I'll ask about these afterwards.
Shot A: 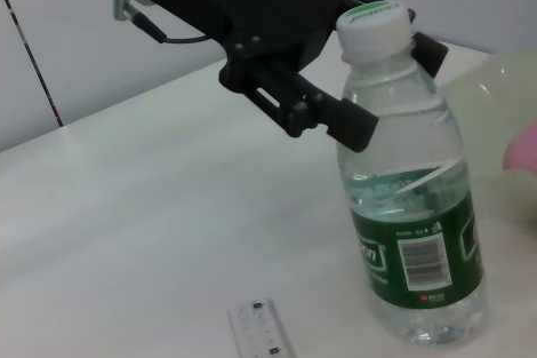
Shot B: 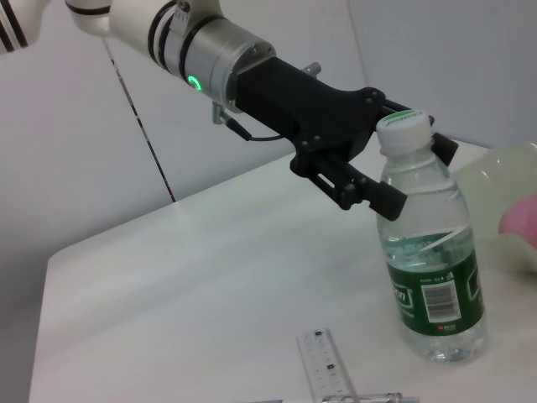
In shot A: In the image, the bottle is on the right.
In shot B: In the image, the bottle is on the right.
